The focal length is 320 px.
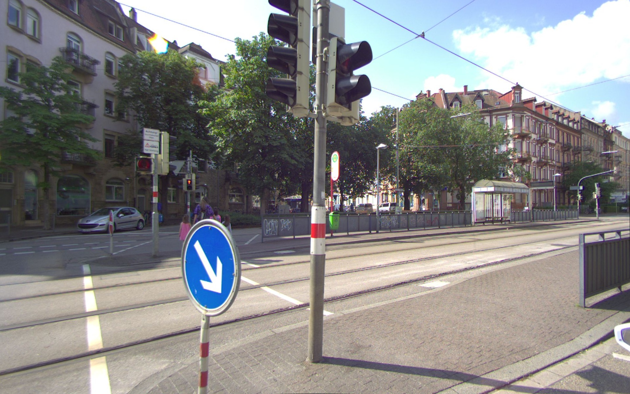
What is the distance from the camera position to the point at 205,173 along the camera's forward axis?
125 feet

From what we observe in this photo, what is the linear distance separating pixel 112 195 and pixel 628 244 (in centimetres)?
3274

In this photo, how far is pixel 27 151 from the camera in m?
17.9

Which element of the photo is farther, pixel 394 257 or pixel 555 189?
pixel 555 189

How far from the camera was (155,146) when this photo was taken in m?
8.91

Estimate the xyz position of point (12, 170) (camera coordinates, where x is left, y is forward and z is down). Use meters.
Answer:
(19.38, 20.54, -1.75)

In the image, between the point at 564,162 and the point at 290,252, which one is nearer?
the point at 290,252

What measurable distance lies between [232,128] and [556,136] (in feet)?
206

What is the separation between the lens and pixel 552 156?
58889 mm

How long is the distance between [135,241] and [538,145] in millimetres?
62364

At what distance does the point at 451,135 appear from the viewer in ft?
116

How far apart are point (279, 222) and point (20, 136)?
15335mm

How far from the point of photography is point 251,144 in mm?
21152

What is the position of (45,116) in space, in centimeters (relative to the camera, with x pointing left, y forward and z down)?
(1466, 1742, -431)

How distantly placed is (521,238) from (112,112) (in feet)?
104

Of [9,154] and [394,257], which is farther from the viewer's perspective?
[9,154]

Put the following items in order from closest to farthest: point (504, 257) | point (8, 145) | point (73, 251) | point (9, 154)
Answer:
point (504, 257)
point (73, 251)
point (8, 145)
point (9, 154)

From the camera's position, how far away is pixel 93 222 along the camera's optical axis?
1733 centimetres

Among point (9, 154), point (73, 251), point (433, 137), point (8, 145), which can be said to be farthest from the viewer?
point (433, 137)

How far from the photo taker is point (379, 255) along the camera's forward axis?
8.75 meters

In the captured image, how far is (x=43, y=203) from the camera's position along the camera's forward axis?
1890cm

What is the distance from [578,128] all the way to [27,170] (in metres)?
88.1

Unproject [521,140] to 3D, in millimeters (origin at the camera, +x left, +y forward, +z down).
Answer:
(-31850, 50328, -8823)
